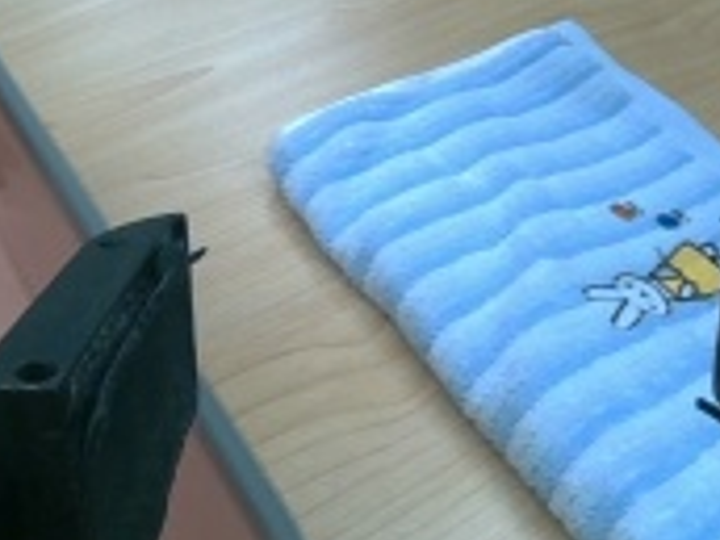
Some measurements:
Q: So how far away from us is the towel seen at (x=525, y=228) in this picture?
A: approximately 29.5 centimetres
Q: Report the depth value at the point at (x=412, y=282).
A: approximately 28.0 centimetres
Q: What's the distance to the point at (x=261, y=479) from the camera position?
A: approximately 15.1 centimetres
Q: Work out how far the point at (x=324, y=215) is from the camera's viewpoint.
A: approximately 30.7 centimetres
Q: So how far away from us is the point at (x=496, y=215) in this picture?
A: approximately 30.3 centimetres
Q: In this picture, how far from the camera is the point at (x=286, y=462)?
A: approximately 25.7 centimetres
